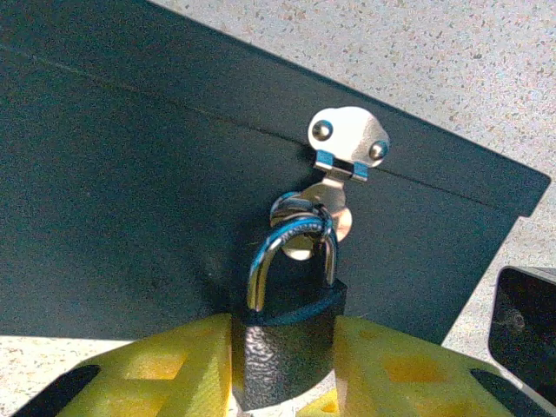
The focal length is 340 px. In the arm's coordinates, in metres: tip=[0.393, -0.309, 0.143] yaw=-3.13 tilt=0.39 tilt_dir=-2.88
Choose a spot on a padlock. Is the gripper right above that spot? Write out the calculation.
Padlock: pixel (281, 352)
Where the gripper would land: (282, 332)
Error right in the picture ≈ -0.005 m
Error up in the picture ≈ 0.005 m (as if seen from straight overhead; perspective puts the point's pixel below the landing spot)
Picture right, in the arm's axes = (cos(yaw), sin(yaw)) = (cos(-3.13), sin(-3.13)) = (-1.000, -0.012)
Picture up, in the arm's axes = (-sin(yaw), cos(yaw)) = (0.012, -1.000)
Move = error right · picture right + error up · picture up = -0.005 · (-1.000, -0.012) + 0.005 · (0.012, -1.000) = (0.005, -0.005) m
New position = tip + move = (0.393, -0.309) + (0.005, -0.005) = (0.398, -0.314) m
Distance to move = √(0.005² + (-0.005)²) = 0.007 m
Lined up (within 0.02 m)? 0.007 < 0.02, so yes
